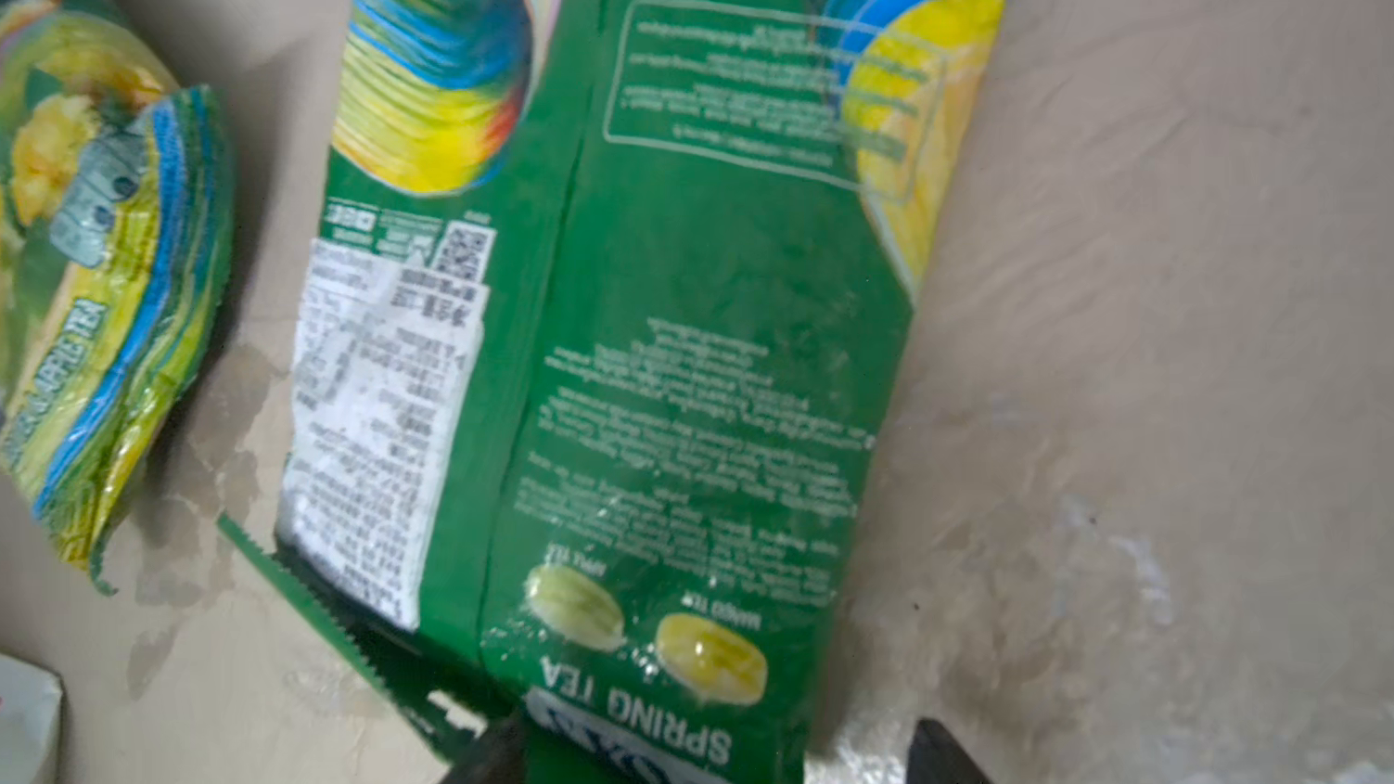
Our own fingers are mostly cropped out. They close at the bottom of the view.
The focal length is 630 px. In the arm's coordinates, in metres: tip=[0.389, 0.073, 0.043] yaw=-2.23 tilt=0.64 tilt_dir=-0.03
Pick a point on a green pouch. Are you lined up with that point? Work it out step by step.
Green pouch: pixel (684, 293)
Spot straight below the gripper: (714, 758)
Gap right in the image ~ -0.003 m
Gap up in the image ~ 0.066 m
Image right, in the arm's axes = (cos(yaw), sin(yaw)) = (cos(-2.23), sin(-2.23)) = (-0.612, -0.790)
Image up, in the arm's axes = (-sin(yaw), cos(yaw)) = (0.790, -0.612)
Move = gap right * image right + gap up * image up = -0.003 * (-0.612, -0.790) + 0.066 * (0.790, -0.612) = (0.054, -0.038) m
Target = tip + move = (0.389, 0.073) + (0.054, -0.038) = (0.443, 0.035) m
Distance to move = sqrt(0.054**2 + (-0.038)**2) = 0.066 m
Lined up (within 0.02 m)? 0.066 >= 0.02, so no
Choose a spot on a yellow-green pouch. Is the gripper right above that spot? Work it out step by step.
Yellow-green pouch: pixel (46, 196)
Spot straight below the gripper: (714, 758)
Gap right in the image ~ -0.155 m
Gap up in the image ~ 0.097 m
Image right, in the arm's axes = (cos(yaw), sin(yaw)) = (cos(-2.23), sin(-2.23)) = (-0.612, -0.790)
Image up, in the arm's axes = (-sin(yaw), cos(yaw)) = (0.790, -0.612)
Move = gap right * image right + gap up * image up = -0.155 * (-0.612, -0.790) + 0.097 * (0.790, -0.612) = (0.171, 0.063) m
Target = tip + move = (0.389, 0.073) + (0.171, 0.063) = (0.560, 0.136) m
Distance to move = sqrt(0.171**2 + 0.063**2) = 0.182 m
Lined up (within 0.02 m)? 0.182 >= 0.02, so no
